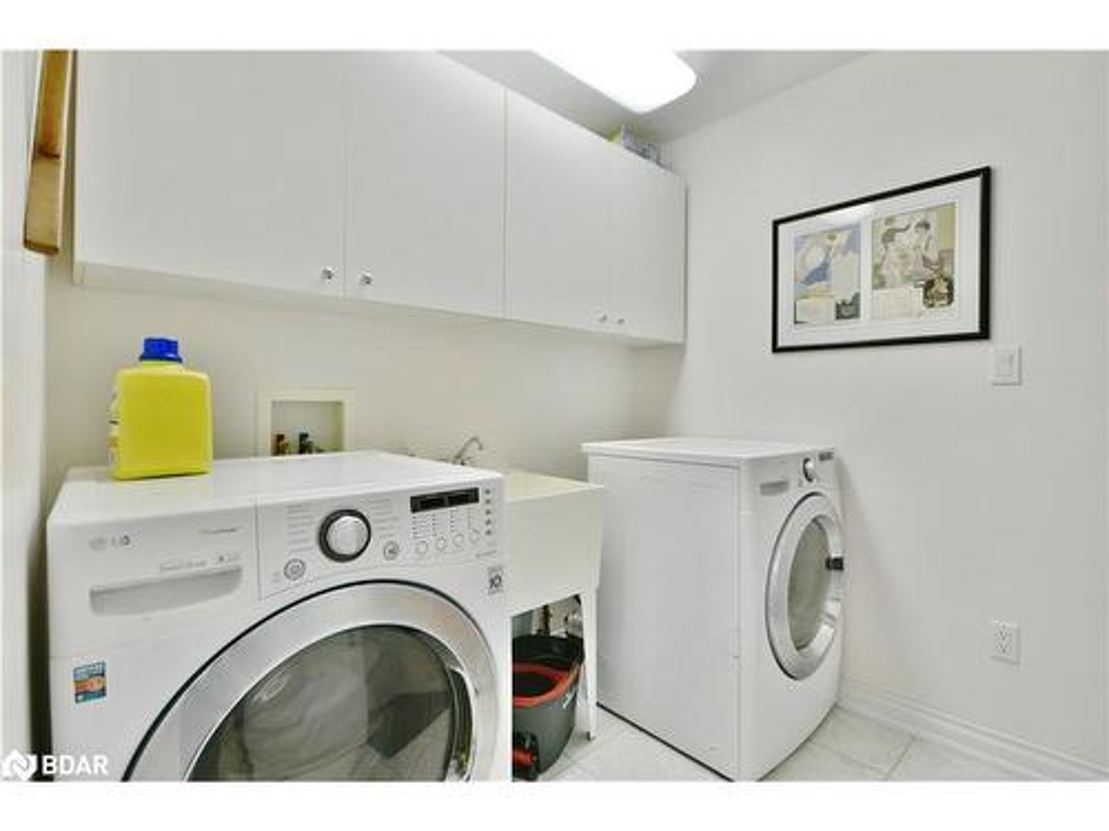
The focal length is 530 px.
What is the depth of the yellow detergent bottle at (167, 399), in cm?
104.5
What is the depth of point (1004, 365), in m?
1.569
